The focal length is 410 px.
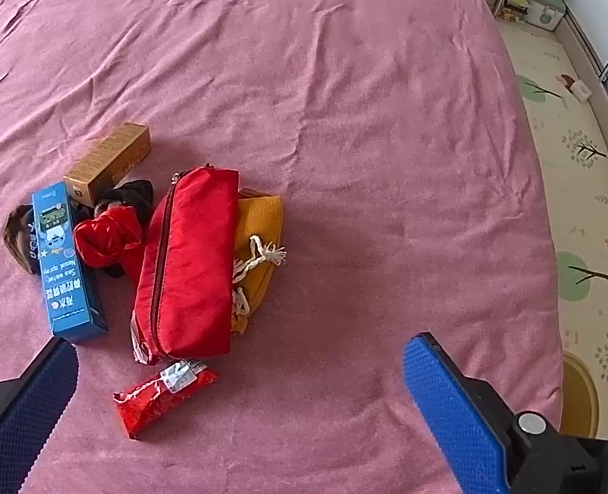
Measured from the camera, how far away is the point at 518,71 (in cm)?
138.6

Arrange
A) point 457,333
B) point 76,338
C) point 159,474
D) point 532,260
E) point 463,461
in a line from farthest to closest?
point 532,260, point 457,333, point 76,338, point 159,474, point 463,461

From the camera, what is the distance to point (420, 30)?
24.28 inches

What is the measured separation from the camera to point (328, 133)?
50.5 centimetres

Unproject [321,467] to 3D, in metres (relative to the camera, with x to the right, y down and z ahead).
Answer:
(0.023, 0.209, 0.348)

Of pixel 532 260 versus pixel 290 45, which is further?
pixel 290 45

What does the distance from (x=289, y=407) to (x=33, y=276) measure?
12.51 inches

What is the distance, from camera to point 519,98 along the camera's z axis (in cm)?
59.6

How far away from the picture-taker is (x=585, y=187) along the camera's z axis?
1196 mm

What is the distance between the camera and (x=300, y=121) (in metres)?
0.51

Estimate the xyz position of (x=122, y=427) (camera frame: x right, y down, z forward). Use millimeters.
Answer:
(-171, 182, 344)

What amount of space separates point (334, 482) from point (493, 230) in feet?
1.12

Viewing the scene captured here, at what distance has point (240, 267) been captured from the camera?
35.8 cm

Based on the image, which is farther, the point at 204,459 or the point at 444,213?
the point at 444,213

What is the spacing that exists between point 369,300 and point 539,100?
1399mm

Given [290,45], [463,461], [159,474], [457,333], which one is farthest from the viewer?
[290,45]

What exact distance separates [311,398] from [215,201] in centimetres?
21.0

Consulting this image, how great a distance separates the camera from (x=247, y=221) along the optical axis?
37.8cm

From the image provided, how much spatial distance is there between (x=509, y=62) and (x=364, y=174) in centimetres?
43.2

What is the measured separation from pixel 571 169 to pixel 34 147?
5.076 feet

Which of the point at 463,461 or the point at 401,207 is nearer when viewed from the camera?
the point at 463,461

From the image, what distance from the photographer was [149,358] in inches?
14.05

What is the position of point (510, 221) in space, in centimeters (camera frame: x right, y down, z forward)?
(27.3, -3.0, 48.6)
